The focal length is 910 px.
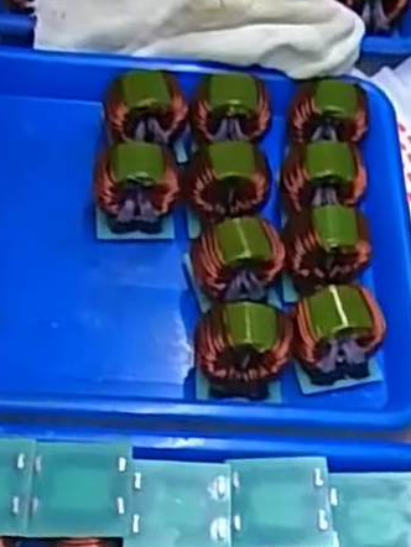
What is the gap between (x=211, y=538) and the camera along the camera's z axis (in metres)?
0.392

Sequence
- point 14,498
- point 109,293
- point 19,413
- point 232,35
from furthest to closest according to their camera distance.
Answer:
point 232,35 > point 109,293 > point 19,413 > point 14,498

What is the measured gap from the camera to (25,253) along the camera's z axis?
0.533m

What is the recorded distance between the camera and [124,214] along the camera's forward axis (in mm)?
528

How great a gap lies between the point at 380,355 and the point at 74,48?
0.276m

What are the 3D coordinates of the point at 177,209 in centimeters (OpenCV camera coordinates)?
(-1.6, -3.7, 52.9)

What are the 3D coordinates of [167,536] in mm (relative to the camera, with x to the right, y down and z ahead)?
(-17, 116, 392)

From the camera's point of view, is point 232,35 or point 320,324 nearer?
point 320,324

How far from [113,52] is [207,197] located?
131mm

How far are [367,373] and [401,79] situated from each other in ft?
0.816

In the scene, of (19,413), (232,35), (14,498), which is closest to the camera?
(14,498)

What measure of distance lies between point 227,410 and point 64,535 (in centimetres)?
10.6

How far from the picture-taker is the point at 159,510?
0.398 metres

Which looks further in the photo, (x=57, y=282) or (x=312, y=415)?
(x=57, y=282)

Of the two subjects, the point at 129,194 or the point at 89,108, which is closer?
the point at 129,194

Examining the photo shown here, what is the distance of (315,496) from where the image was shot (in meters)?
0.404

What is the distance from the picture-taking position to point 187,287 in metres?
0.522

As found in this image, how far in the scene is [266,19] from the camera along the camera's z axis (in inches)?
22.64

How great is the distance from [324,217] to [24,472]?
21.4cm

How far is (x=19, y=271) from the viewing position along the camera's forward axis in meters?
0.525

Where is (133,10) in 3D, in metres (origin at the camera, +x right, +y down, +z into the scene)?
(-0.046, -0.166, 0.586)

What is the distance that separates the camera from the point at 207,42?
58.1 cm

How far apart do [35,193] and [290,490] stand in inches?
10.08
